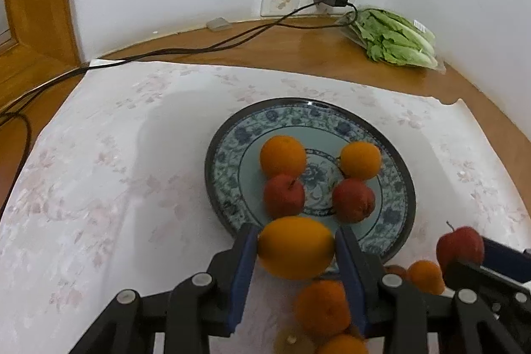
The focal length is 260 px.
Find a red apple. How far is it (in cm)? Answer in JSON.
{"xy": [284, 191], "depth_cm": 16.6}
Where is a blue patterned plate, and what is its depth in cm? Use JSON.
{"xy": [233, 174], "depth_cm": 19.5}
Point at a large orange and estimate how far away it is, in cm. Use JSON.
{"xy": [296, 248], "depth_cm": 11.2}
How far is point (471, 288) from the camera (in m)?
0.099
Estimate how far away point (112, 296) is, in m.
0.120
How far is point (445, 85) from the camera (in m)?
0.452
